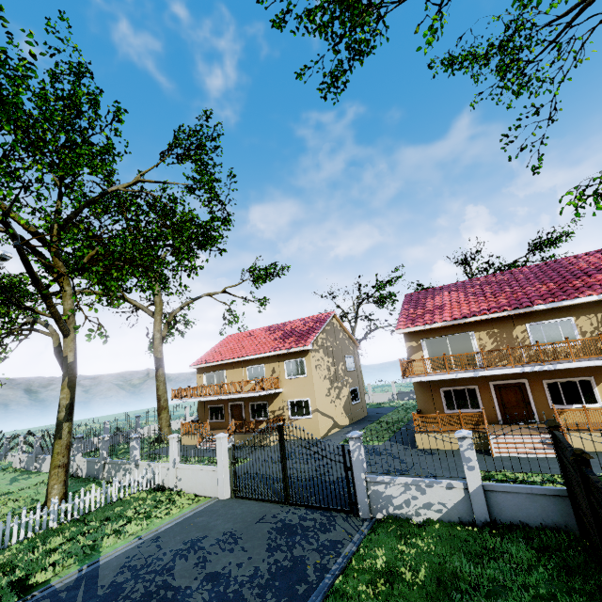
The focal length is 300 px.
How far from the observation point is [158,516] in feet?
38.7

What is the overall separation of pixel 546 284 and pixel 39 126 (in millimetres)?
26042

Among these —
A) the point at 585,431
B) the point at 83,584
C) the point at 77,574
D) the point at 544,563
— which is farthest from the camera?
the point at 585,431

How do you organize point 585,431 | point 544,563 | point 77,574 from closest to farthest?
point 544,563 → point 77,574 → point 585,431

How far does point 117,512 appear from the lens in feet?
39.8

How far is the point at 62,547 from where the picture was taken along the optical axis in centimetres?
983

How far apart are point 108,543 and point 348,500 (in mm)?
8064

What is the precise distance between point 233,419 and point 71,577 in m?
15.5

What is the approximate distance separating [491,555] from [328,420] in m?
16.8

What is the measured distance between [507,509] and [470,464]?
1267 mm

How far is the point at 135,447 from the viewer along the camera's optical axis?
647 inches

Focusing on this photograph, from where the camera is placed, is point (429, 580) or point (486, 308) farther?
point (486, 308)

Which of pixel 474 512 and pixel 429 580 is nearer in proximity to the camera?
pixel 429 580

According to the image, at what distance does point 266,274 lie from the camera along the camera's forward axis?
3888cm

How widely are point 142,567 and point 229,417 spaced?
18.5 metres

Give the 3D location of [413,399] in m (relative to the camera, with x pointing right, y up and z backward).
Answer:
(13.51, -11.82, -36.19)

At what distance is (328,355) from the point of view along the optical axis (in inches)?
1016

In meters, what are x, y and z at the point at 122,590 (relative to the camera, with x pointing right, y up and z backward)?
(-4.44, -7.20, -7.50)

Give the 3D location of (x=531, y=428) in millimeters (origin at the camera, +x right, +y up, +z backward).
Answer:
(11334, -6256, -14773)

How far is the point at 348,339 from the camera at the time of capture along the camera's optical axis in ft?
99.3

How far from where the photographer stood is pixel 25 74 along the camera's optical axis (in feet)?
23.9

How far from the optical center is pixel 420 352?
1902 cm

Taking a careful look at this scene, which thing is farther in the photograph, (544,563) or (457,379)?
(457,379)
